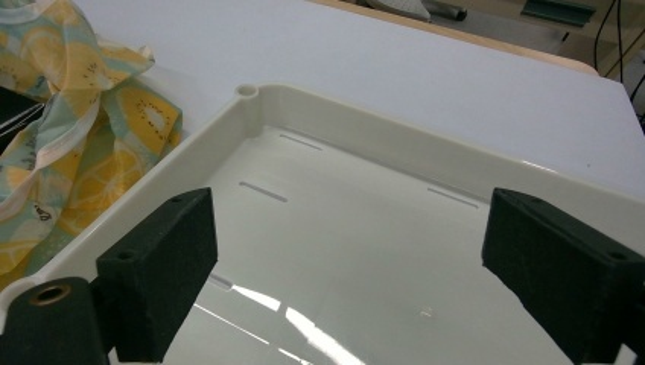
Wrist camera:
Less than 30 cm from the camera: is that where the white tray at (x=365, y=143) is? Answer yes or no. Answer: Yes.
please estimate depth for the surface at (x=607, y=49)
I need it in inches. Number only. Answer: 45.5
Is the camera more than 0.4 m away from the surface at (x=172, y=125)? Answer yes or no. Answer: No.
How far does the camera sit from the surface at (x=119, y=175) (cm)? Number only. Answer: 17.0
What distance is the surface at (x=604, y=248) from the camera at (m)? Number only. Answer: 0.065
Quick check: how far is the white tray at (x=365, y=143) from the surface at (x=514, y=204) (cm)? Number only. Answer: 14.9
